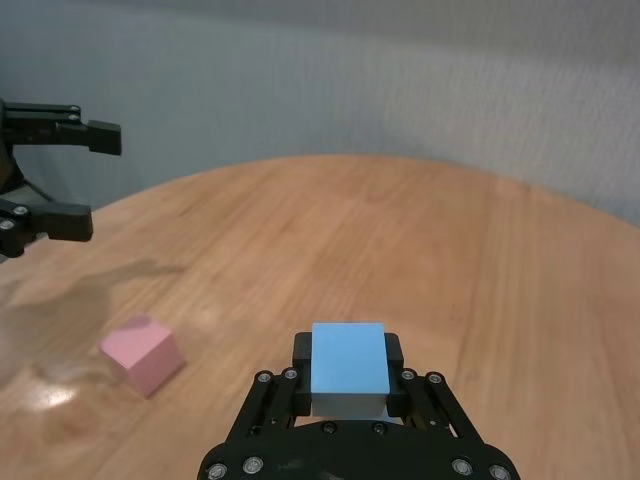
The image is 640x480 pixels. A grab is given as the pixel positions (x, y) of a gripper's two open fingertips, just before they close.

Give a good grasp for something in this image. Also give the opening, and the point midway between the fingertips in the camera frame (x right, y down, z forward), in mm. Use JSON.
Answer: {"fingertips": [[106, 410], [190, 329]], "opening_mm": 65, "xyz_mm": [-100, 74, 235]}

